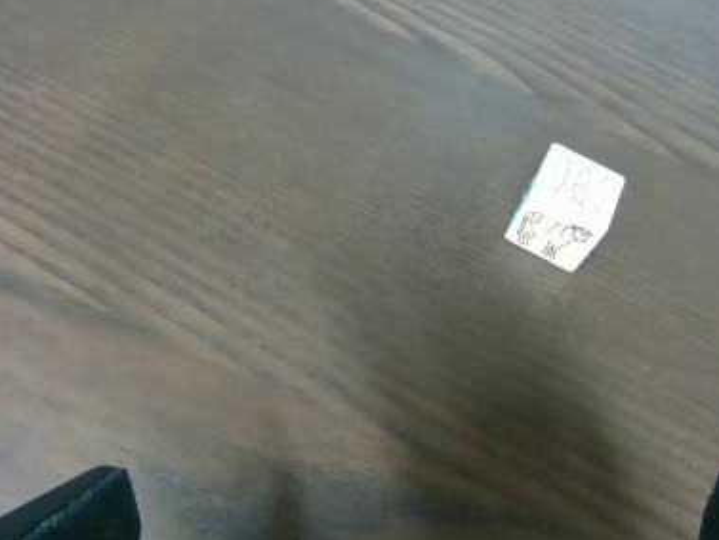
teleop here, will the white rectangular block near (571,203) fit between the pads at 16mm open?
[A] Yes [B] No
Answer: B
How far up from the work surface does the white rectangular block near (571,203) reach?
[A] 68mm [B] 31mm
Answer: B
